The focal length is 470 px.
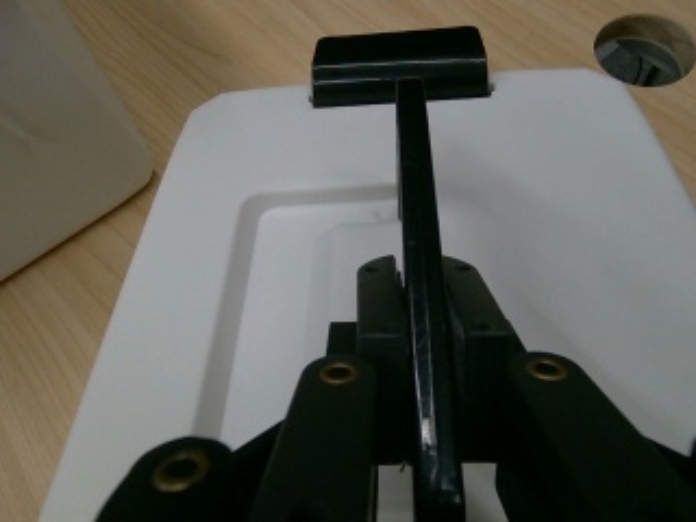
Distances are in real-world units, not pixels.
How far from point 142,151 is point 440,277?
0.201 metres

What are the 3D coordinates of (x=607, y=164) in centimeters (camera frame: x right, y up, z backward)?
(10.8, 4.0, -19.0)

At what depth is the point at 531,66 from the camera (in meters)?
0.243

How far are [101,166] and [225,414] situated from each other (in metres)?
0.135

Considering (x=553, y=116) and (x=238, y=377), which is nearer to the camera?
(x=238, y=377)

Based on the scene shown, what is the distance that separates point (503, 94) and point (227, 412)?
0.585 ft

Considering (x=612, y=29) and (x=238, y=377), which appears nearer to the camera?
(x=238, y=377)

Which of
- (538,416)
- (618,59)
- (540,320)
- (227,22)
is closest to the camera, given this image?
(538,416)

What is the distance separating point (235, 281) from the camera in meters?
0.191

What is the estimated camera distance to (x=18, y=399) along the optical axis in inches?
8.75

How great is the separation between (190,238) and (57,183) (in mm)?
74

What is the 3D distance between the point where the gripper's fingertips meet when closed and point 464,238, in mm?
81

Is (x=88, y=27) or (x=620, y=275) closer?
(x=620, y=275)

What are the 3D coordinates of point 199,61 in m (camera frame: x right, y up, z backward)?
(-0.088, 0.118, -0.284)

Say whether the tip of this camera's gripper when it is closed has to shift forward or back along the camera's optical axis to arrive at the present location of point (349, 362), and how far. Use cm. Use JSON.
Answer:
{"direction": "back", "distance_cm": 3.8}

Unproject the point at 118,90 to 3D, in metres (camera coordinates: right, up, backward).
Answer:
(-0.136, 0.101, -0.286)

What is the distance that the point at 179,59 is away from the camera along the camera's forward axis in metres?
0.288

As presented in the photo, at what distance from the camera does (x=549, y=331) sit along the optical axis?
0.161 meters

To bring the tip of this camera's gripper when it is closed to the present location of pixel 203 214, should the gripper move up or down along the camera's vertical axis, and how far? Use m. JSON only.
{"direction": "up", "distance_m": 0.026}

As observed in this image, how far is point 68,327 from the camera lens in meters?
0.232

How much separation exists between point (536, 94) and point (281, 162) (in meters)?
0.120

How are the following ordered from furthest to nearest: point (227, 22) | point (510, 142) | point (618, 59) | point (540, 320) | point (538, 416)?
point (227, 22)
point (618, 59)
point (510, 142)
point (540, 320)
point (538, 416)

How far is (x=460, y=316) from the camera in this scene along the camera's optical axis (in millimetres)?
78

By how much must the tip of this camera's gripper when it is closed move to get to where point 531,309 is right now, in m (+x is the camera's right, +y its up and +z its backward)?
(0.051, -0.011, -0.055)

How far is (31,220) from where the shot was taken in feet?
0.744

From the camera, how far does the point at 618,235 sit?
0.570ft

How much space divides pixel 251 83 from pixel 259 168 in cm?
8.4
